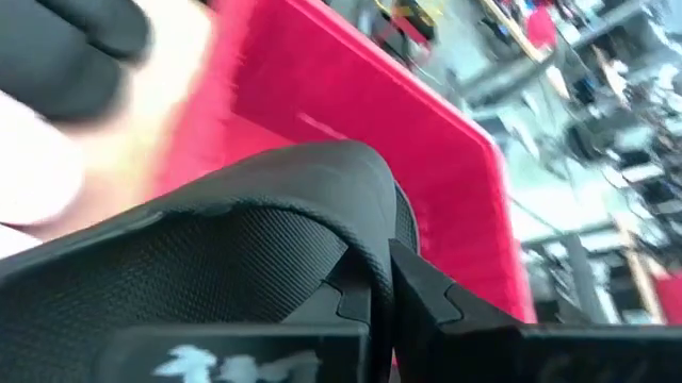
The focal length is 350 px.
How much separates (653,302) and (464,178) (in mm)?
2161

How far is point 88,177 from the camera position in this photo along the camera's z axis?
0.335 metres

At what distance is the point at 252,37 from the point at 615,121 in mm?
4702

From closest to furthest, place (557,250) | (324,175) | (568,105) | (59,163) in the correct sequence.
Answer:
1. (324,175)
2. (59,163)
3. (557,250)
4. (568,105)

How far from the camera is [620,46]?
442.3 cm

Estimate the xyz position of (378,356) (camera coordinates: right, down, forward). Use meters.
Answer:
(0.008, 0.037, 0.077)

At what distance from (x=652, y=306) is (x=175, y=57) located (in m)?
2.561

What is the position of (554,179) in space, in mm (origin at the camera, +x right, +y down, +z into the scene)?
(2500, -164, 4029)

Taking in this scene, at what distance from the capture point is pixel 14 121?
0.928 ft

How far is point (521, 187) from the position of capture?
330.6 cm

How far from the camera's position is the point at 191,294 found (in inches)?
4.87

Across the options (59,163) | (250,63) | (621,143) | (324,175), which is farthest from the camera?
(621,143)

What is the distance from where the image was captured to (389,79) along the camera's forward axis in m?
0.410

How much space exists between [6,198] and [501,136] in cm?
222.2

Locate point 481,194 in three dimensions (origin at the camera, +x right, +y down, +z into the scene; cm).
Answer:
(20.7, 0.1, 51.3)

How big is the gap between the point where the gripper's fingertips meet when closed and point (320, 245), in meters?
0.042

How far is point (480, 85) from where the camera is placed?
8.897 feet

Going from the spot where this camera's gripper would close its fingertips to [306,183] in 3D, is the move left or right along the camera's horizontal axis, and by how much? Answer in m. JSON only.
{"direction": "left", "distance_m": 0.020}

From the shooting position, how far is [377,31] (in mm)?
2322

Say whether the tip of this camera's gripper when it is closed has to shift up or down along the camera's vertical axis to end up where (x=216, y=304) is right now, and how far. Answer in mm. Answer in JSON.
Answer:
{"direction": "down", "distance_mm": 23}

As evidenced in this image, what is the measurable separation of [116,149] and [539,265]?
10.053ft

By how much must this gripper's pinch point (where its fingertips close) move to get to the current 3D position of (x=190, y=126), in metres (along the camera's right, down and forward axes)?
(-0.106, -0.061, 0.106)

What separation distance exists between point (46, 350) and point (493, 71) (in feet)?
9.972

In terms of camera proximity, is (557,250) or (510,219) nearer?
(510,219)

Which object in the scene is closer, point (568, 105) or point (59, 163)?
point (59, 163)

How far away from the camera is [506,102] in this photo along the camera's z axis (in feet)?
6.868

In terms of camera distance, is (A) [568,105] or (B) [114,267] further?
(A) [568,105]
